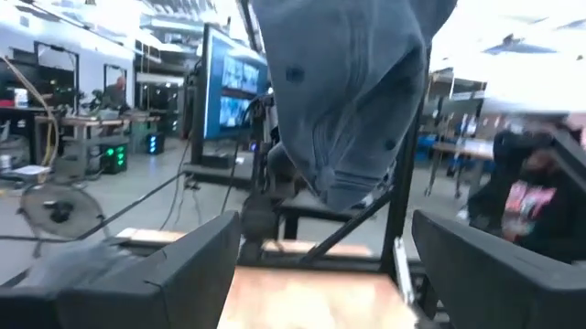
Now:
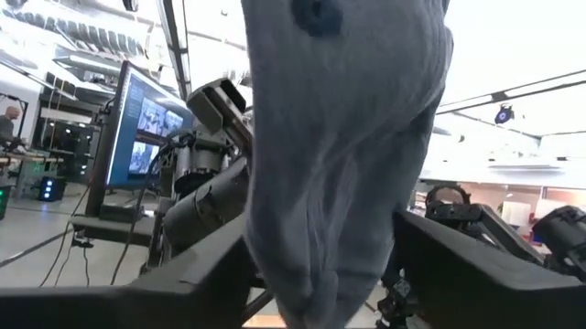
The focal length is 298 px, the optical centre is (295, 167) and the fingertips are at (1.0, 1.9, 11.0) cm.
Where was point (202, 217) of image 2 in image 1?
[289, 157]
